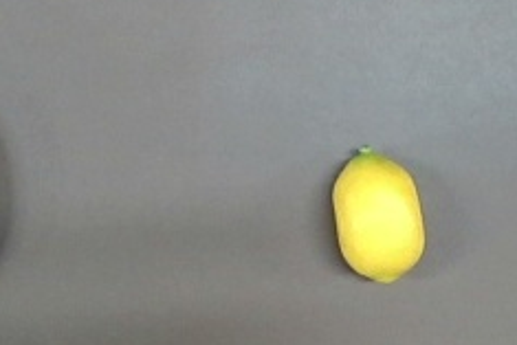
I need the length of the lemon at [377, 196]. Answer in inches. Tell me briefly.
I'd guess 3.6 in.

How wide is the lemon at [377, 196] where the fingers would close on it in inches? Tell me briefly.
I'd estimate 2.2 in.

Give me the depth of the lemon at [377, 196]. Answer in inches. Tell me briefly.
The lemon at [377, 196] sits about 21.8 in away.

